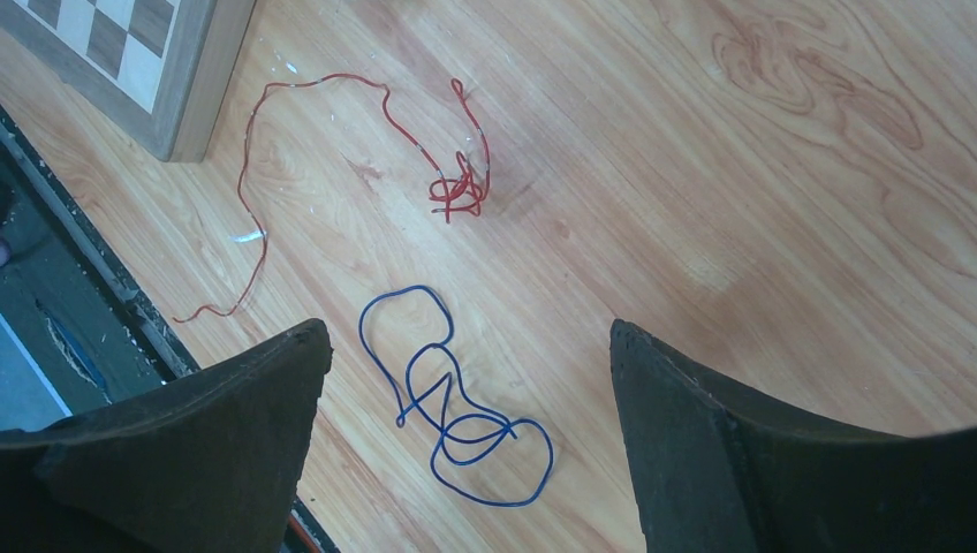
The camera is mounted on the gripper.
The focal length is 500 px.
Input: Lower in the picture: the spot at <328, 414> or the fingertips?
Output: In the picture, the spot at <328, 414> appears lower than the fingertips.
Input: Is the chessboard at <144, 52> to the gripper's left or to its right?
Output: Easy: left.
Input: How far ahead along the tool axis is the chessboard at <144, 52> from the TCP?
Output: Around 195 millimeters to go.
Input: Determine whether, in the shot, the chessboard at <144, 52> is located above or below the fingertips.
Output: In the shot, the chessboard at <144, 52> is above the fingertips.
